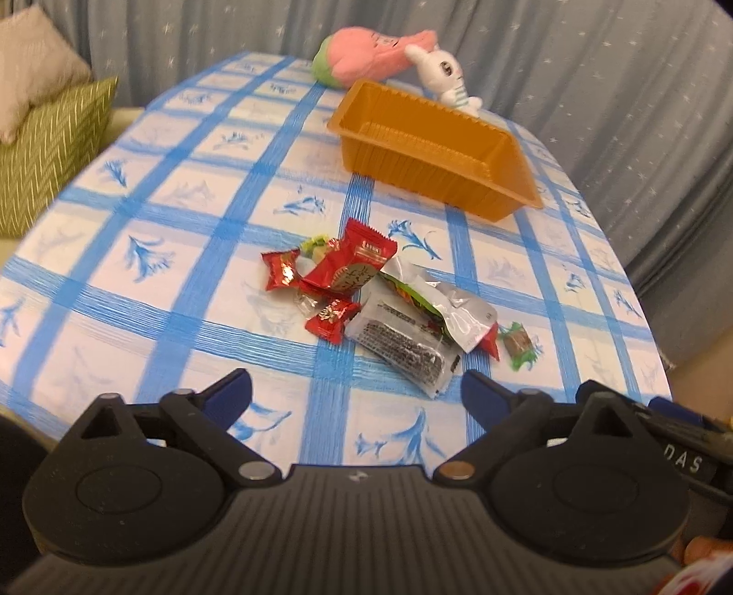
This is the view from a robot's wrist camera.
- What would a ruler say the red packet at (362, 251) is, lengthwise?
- about 5.5 centimeters
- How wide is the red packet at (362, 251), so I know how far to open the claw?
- about 3.4 centimeters
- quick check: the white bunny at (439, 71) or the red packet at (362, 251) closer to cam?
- the red packet
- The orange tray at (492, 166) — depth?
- about 49.2 centimeters
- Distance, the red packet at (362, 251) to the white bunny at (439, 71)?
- about 48.1 centimeters
